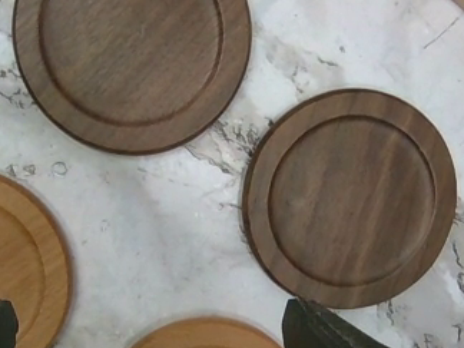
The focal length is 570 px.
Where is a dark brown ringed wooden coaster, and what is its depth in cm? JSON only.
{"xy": [348, 198], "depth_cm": 22.9}
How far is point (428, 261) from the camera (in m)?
0.236
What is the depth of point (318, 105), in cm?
22.1
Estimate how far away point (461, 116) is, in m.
0.233
